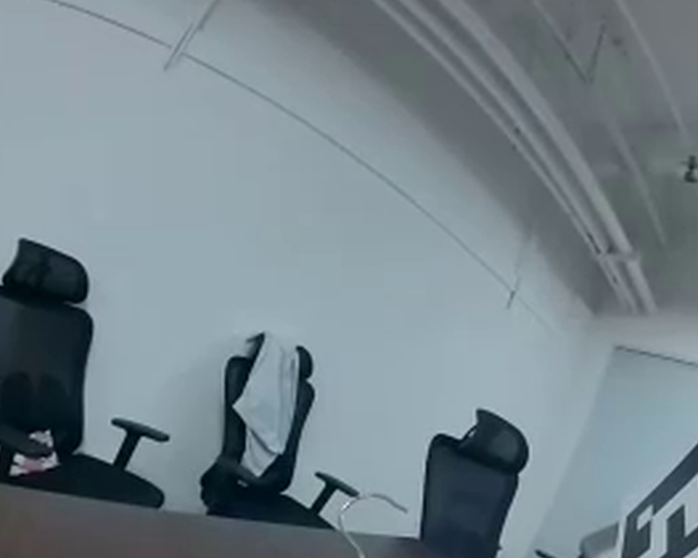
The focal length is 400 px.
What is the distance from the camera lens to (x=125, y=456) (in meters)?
1.244

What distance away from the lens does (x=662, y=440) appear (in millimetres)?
2638

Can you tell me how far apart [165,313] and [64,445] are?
67.6 cm

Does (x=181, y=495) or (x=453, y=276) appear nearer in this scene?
(x=181, y=495)

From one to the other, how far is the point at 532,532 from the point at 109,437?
3.596 m

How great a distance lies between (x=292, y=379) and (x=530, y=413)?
86.84 inches

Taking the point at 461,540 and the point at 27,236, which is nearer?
the point at 461,540

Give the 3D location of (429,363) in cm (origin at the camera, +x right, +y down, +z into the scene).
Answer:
(49.0, 48.6, 238.5)

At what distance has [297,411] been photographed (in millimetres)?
1787

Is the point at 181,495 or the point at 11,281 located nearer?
the point at 11,281

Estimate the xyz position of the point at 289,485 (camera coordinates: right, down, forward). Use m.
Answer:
(-0.275, 0.959, 1.696)

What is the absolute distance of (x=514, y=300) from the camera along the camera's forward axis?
9.486 feet

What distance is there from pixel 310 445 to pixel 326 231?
3.542 feet

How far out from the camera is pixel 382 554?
0.626 m

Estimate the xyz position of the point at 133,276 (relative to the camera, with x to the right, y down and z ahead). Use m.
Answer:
(-0.862, -0.057, 1.545)

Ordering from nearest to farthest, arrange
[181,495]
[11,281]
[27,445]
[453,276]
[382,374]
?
[27,445], [11,281], [181,495], [382,374], [453,276]

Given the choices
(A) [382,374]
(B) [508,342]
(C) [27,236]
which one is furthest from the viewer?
(B) [508,342]

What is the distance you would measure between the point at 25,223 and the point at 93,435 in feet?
2.935

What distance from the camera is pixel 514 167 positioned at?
296.8cm

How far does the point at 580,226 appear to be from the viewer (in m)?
2.738

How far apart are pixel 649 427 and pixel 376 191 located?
2780 millimetres

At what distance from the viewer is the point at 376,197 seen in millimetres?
2239

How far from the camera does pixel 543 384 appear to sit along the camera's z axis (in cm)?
311.7
